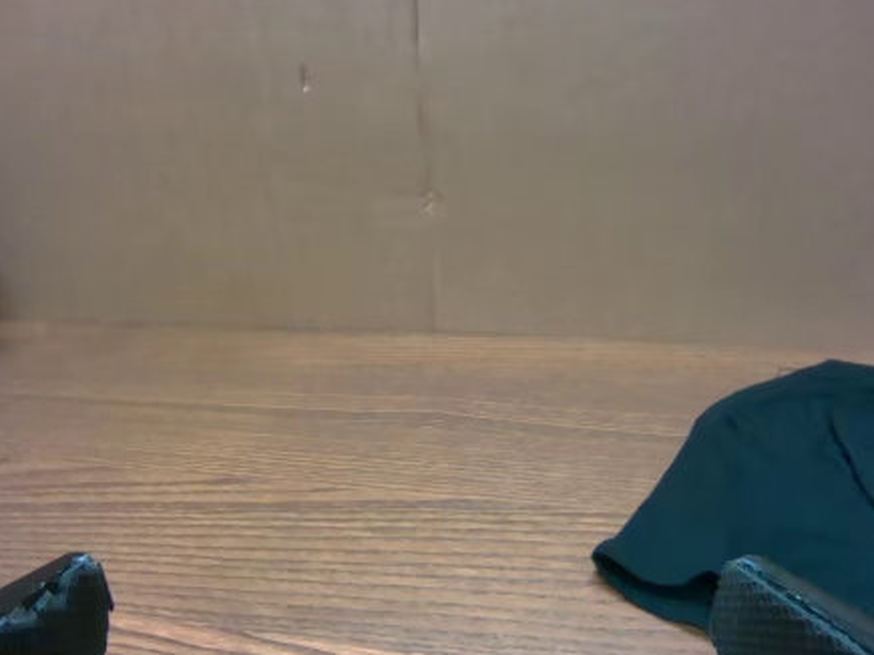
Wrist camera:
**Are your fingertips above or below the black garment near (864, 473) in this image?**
Below.

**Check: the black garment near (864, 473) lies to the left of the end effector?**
No.

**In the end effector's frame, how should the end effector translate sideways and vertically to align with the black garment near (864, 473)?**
27.7 cm right, 16.2 cm down.

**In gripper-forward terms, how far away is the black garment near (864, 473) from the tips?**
Approx. 26.0 cm.

